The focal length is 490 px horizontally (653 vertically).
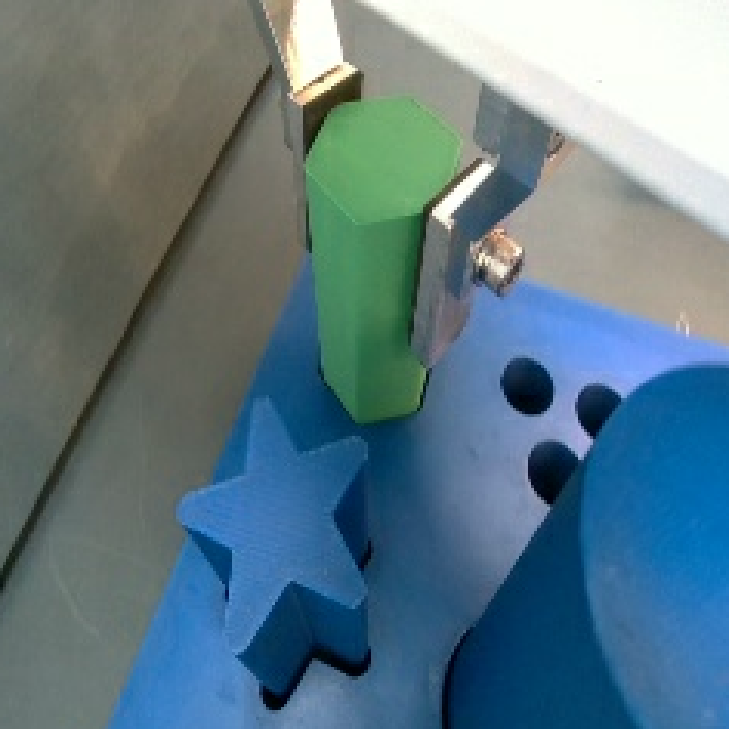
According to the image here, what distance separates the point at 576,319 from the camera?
0.627ft

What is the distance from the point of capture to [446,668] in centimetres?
13.7

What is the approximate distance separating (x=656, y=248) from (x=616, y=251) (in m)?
0.023

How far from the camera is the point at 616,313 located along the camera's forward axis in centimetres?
19.2

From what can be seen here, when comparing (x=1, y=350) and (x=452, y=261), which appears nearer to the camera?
(x=452, y=261)

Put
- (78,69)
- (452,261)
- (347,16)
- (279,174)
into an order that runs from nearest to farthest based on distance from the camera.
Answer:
(452,261)
(78,69)
(279,174)
(347,16)

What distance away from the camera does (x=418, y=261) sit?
0.430 ft

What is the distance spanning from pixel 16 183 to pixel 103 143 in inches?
1.83

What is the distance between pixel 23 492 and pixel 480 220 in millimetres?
207

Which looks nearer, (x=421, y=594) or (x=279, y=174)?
(x=421, y=594)

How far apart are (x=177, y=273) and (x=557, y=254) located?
212 mm

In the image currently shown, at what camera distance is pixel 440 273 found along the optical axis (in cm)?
12.2

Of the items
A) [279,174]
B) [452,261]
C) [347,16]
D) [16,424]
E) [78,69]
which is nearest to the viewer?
[452,261]

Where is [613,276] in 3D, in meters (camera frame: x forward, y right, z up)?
(0.266, 0.134, 0.036)

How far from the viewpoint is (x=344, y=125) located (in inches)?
5.43

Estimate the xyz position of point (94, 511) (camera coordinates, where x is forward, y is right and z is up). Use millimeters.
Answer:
(210, -121, -49)

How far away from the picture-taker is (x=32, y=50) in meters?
0.227

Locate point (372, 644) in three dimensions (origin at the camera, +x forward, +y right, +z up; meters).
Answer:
(0.140, 0.002, -0.061)

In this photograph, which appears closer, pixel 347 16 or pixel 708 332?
pixel 708 332

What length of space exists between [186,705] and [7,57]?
0.231 metres

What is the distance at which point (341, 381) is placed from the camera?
0.173 meters

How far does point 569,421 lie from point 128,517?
18.4 centimetres

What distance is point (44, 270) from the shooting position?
22.0 cm
